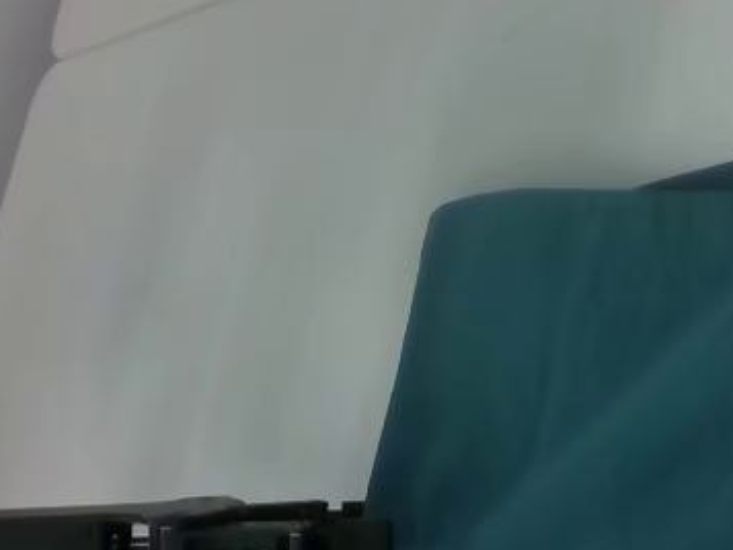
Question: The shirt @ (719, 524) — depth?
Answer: 13.8 inches.

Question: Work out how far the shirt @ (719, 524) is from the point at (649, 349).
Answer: Approximately 2.6 inches.

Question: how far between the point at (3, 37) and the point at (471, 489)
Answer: Straight line: 27.4 inches.

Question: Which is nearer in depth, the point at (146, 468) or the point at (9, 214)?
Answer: The point at (146, 468) is nearer the lens.

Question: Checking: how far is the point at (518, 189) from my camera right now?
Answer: About 19.0 inches from the camera.

